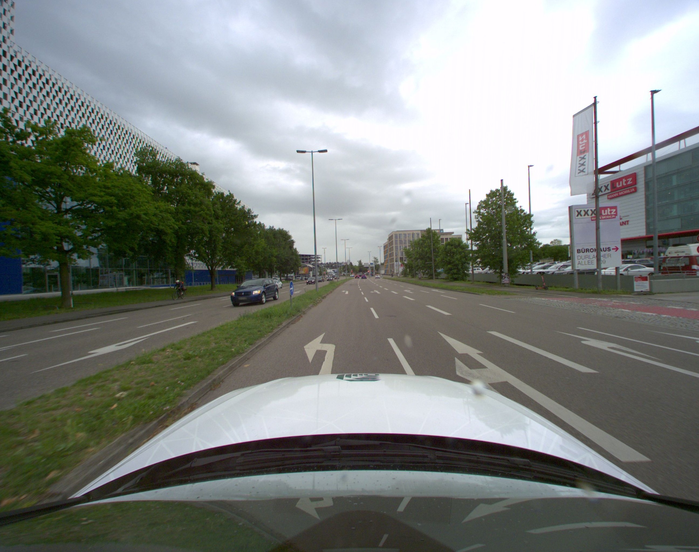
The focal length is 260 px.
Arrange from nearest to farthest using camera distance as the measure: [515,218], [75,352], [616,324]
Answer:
1. [75,352]
2. [616,324]
3. [515,218]

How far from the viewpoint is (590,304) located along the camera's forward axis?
1204 cm

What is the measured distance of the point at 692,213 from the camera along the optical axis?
56.4 meters

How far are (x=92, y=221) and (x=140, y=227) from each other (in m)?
3.19

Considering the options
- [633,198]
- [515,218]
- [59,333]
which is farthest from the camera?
[633,198]

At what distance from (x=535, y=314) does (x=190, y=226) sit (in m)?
29.3

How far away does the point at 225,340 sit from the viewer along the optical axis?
18.5 feet

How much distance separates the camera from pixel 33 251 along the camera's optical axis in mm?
16027

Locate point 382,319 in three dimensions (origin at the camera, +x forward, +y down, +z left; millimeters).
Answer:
(8999, 1521, -961)

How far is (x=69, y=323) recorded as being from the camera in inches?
469

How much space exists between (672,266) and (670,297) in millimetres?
9573

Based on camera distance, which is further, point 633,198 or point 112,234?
point 633,198

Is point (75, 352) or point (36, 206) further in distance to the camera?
point (36, 206)

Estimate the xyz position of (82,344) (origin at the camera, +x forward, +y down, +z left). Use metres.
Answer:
(6.71, 1.77, 6.98)

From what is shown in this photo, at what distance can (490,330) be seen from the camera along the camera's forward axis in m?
7.02

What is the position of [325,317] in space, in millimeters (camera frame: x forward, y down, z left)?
(9514, 1527, 1067)

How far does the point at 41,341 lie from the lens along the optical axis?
753 cm

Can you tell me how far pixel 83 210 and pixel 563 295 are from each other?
33.7 metres

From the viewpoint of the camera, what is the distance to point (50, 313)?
15451 millimetres

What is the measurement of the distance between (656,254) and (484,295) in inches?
491

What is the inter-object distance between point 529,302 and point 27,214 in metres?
28.3

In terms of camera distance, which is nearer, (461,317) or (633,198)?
(461,317)

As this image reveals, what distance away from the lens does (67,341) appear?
289 inches
